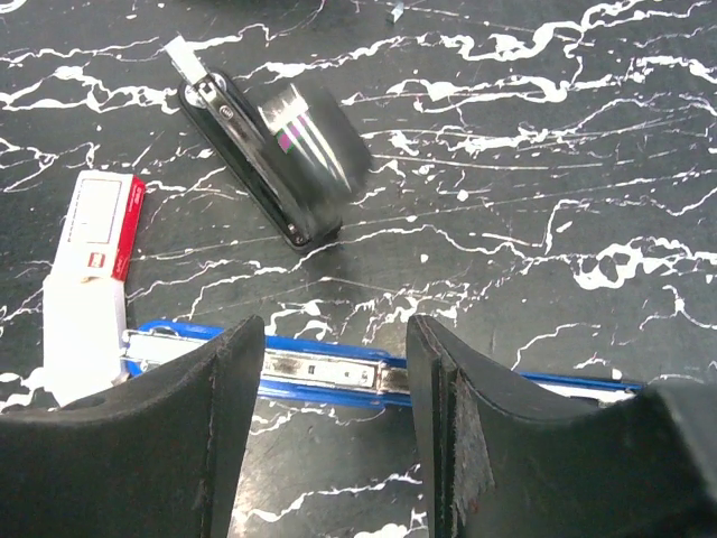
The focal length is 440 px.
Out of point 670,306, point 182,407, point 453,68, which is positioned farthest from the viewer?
point 453,68

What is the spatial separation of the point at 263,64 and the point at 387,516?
0.30 metres

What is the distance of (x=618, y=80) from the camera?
0.979 feet

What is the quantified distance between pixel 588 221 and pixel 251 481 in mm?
250

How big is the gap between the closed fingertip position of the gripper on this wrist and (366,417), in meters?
0.12

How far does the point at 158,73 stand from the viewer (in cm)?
31.8

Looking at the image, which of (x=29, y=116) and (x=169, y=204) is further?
(x=29, y=116)

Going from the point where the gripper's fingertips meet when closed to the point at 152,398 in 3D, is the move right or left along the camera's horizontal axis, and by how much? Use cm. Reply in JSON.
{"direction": "left", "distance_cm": 2.7}

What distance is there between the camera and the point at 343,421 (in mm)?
245

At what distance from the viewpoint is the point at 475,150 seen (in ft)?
0.95

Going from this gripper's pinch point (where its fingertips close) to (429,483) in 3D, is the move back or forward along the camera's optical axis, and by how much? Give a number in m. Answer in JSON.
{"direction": "back", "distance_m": 0.030}

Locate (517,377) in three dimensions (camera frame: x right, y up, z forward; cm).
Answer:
(3.3, -2.2, 9.1)

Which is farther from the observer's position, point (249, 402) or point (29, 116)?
point (29, 116)

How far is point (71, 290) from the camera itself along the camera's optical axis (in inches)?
10.30

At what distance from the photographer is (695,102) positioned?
0.29 meters

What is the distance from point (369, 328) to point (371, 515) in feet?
0.33

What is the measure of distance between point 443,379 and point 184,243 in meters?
0.23

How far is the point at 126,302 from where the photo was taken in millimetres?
271

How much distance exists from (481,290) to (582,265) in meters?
0.06

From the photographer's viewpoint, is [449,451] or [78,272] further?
[78,272]

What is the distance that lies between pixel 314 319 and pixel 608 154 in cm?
21.7

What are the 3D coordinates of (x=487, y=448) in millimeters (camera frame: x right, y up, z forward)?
(21, -29, 72)

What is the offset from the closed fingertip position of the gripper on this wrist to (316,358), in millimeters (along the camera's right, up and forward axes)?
(-14, -27, 79)

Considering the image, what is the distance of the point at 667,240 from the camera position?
0.872 feet

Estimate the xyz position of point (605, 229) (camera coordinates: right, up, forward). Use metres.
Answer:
(0.152, 0.027, 0.269)

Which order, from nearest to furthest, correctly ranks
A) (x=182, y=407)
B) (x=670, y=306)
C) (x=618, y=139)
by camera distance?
(x=182, y=407) → (x=670, y=306) → (x=618, y=139)

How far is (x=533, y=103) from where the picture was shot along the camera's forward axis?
0.972 ft
